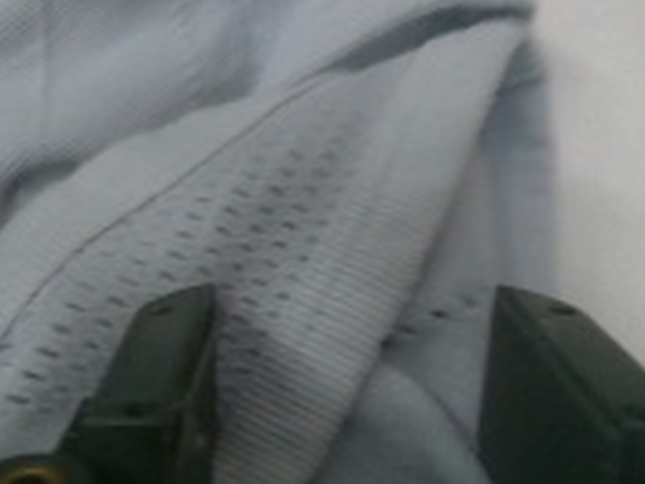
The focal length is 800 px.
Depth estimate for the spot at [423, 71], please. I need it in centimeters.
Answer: 13.5 cm
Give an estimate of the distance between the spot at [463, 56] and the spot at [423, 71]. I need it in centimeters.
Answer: 1.0 cm
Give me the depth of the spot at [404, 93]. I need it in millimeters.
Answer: 129 mm
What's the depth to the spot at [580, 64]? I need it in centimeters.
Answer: 21.3 cm
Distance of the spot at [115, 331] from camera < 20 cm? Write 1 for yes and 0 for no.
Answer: 1
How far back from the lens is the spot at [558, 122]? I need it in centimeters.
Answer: 20.4 cm
